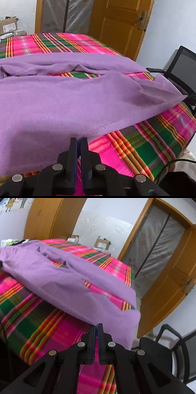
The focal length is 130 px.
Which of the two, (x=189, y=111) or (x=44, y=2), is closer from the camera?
(x=189, y=111)

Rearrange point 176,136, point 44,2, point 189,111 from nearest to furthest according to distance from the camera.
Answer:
point 176,136 → point 189,111 → point 44,2

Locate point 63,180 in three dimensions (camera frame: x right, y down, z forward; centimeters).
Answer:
(-1.9, 4.9, 6.4)

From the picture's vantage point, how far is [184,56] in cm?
91.0

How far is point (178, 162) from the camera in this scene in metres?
0.179

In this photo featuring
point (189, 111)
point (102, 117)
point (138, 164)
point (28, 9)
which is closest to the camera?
point (138, 164)

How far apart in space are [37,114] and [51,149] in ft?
0.196

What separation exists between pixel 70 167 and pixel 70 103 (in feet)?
0.473

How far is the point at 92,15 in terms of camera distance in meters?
1.604

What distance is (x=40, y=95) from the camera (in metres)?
0.208

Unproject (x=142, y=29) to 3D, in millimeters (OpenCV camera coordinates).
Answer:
(419, -611, 992)

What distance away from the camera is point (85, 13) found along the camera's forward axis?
1.569m

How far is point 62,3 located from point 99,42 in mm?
1224

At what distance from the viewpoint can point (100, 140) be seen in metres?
0.189

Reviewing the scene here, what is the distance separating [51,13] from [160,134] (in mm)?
1731

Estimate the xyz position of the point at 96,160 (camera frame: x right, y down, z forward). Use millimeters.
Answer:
(0, 44, 83)

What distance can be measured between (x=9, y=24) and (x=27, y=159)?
1.304 m

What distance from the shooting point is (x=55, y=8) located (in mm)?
1295

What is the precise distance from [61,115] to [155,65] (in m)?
1.295

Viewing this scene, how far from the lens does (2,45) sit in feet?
1.334

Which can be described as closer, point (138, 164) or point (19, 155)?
point (19, 155)

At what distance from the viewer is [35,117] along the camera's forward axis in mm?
167

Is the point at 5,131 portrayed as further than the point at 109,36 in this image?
No
